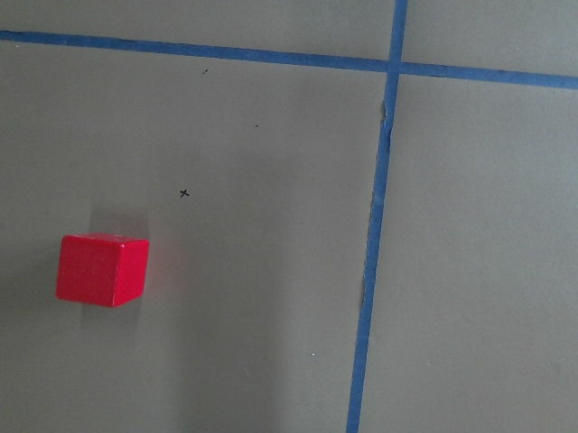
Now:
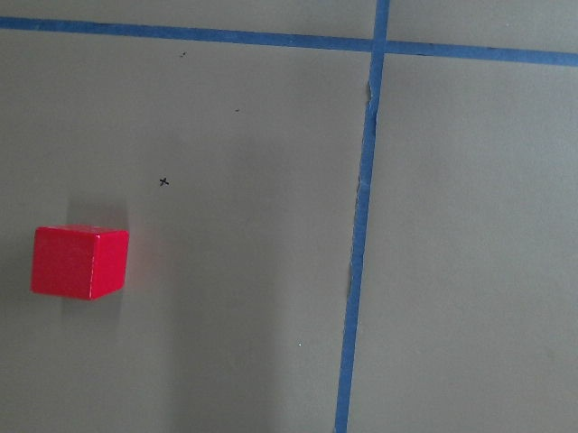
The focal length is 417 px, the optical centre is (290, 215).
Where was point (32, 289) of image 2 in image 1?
[57, 295]
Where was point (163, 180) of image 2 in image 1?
[184, 192]
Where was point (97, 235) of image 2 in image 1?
[121, 245]
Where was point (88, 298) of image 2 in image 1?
[110, 305]
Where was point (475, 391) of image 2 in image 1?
[483, 402]
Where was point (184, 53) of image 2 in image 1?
[206, 70]
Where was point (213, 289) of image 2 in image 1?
[229, 298]
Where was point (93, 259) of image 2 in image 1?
[117, 267]
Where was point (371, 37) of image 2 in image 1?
[386, 58]
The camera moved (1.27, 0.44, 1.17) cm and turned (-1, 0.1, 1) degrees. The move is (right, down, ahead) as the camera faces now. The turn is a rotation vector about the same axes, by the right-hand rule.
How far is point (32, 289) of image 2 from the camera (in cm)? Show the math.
Match in image 1: (57, 295)
Lens distortion: small
Corrected for the turn = (57, 295) rotated by (1, -0.1, -1) degrees = (58, 292)
Parallax in x = 58 - 32 = 26 px
Pixels from centre = 58 - 290 = -232 px
Depth = (focal length × move right - pixels from centre × move ahead) / parallax = (417 × 1.27 - (-232) × 1.17) / 26 = (529.59 - (-271.44)) / 26 = 801.03 / 26 = 30.8 cm
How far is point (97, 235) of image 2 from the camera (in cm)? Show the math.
Match in image 1: (121, 245)
Lens distortion: small
Corrected for the turn = (121, 245) rotated by (1, -0.1, -1) degrees = (121, 241)
Parallax in x = 121 - 97 = 24 px
Pixels from centre = 121 - 290 = -169 px
Depth = (focal length × move right - pixels from centre × move ahead) / parallax = (417 × 1.27 - (-169) × 1.17) / 24 = (529.59 - (-197.73)) / 24 = 727.32 / 24 = 30.3 cm
